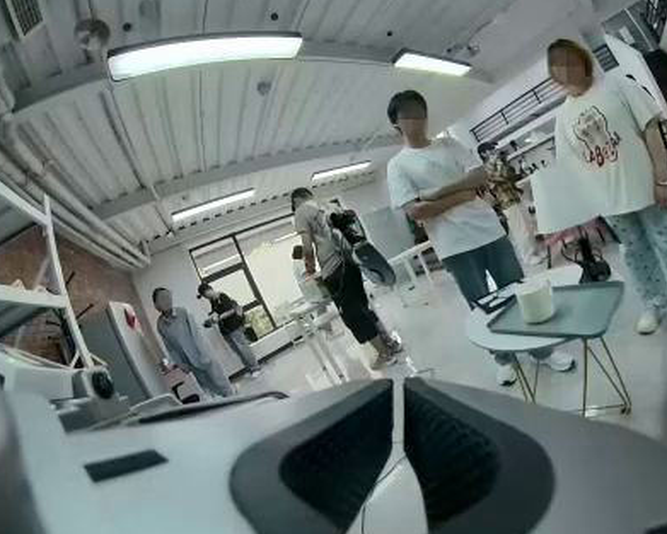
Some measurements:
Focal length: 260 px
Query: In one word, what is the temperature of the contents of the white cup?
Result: Unknown
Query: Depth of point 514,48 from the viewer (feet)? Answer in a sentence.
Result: From where the picture was taken, point 514,48 is about 7.6 ft away.
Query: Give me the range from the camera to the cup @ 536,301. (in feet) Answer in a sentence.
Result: In camera coordinates, the cup @ 536,301 has a depth of 1.6 ft.
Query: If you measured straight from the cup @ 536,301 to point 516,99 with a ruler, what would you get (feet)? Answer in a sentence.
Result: The distance separating the cup @ 536,301 and point 516,99 is roughly 15.2 ft.
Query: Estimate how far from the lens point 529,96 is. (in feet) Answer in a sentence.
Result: From the look of it, point 529,96 is 9.5 ft from the camera.
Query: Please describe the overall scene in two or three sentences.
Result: The photo shows a bright indoor room with a white ribbed ceiling, long light fixtures and a large window, seen at a tilt above a gripper. Several people are standing around the room, including one with crossed arms and one carrying a bag on the back. Near the right side, a small table with thin metal legs holds a tray and a pale cup.
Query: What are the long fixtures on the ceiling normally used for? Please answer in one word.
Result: Lighting
